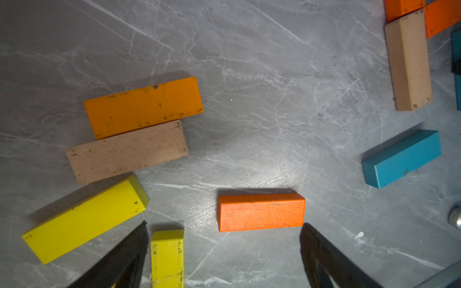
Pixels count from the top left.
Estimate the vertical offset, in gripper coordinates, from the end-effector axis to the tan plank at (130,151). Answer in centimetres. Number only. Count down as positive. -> -2.3
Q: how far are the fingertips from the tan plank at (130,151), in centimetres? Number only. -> 9.4
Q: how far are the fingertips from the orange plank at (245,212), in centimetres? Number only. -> 6.3
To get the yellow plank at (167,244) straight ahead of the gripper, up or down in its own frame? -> down
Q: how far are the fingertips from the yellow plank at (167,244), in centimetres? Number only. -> 8.0
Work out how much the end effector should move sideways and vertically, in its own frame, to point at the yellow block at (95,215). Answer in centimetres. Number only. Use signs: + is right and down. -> -10.6, 2.1
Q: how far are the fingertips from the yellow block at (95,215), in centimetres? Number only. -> 11.2
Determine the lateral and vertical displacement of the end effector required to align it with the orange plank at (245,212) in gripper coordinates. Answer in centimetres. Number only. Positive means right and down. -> 1.9, 3.8
